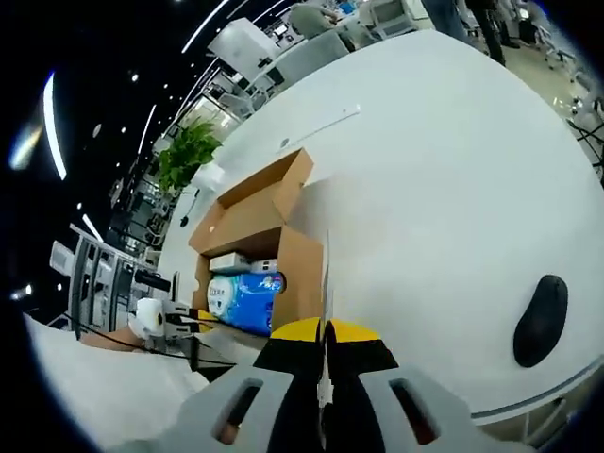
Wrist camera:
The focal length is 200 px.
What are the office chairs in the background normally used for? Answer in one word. Sitting
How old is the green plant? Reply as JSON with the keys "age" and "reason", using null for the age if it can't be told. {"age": null, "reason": "The plant's age can't be told from the photo."}
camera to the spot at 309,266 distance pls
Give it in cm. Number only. 27.5
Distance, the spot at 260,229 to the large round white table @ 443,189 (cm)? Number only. 27.0
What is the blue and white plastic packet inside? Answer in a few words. An open cardboard box
